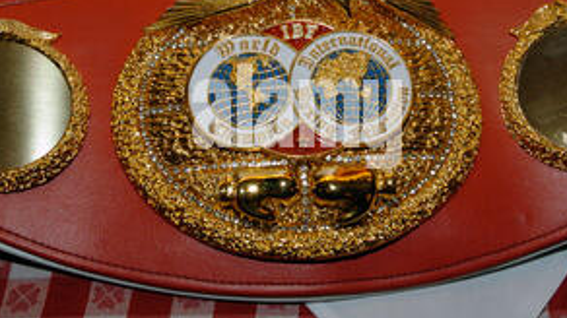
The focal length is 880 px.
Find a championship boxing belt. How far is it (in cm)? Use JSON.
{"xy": [294, 119], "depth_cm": 59.9}
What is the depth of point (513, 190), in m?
0.606
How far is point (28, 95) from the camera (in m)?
0.602
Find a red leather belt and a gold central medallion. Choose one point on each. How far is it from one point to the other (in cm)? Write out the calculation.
Red leather belt: at (177, 260), depth: about 59.0 cm
Gold central medallion: at (296, 111), depth: about 60.0 cm
Gap in the image plane: about 12.8 cm
Depth gap = 60.0 - 59.0 = 1.0 cm
Total distance = sqrt(gap in the image plane^2 + depth gap^2) = sqrt(12.8^2 + 1.0^2) = 12.8 cm
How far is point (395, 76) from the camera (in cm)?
61.3
